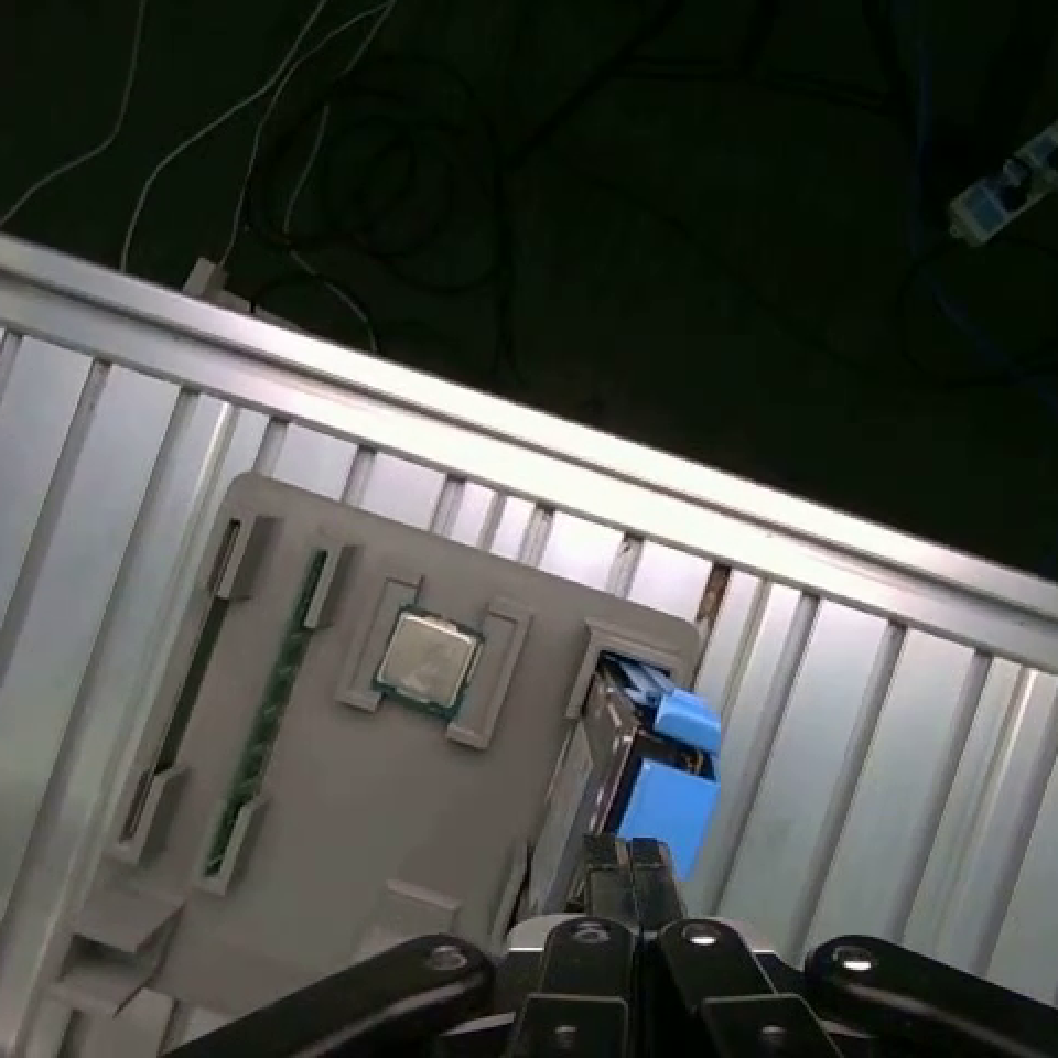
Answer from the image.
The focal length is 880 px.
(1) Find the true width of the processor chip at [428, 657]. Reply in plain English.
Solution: A grasp on the processor chip at [428, 657] requires a jaw opening of about 3.4 cm.
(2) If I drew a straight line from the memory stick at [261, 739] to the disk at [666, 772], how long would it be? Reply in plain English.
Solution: Measured in 3D, the distance from the memory stick at [261, 739] to the disk at [666, 772] is 20.1 cm.
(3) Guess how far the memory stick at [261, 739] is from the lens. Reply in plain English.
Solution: The camera is separated from the memory stick at [261, 739] by 34.7 cm.
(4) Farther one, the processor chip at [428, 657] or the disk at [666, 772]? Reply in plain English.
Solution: Of the two, the processor chip at [428, 657] and the disk at [666, 772], the farther is the processor chip.
